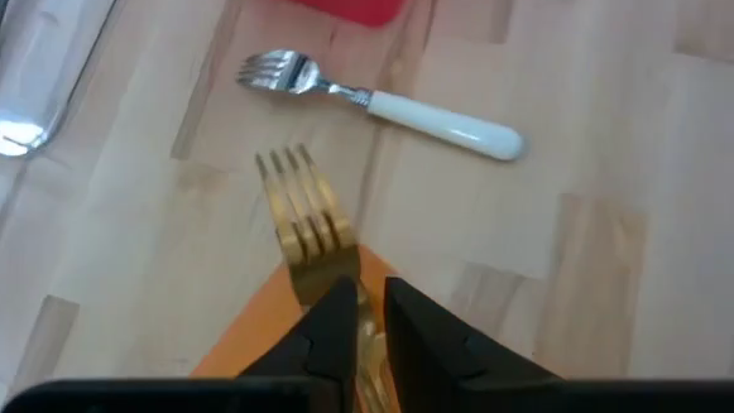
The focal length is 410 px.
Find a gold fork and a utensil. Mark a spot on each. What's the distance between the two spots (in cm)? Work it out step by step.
Gold fork: at (313, 226), depth ≈ 14.2 cm
Utensil: at (277, 71), depth ≈ 23.2 cm
Difference across the image ≈ 9.1 cm
Depth difference = 23.2 - 14.2 = 9.0 cm
Straight-line distance = sqrt(difference across the image^2 + depth difference^2) = sqrt(9.1^2 + 9.0^2) = 12.8 cm
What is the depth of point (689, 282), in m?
0.20
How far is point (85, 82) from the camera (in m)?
0.26
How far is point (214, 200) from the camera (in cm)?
23.4
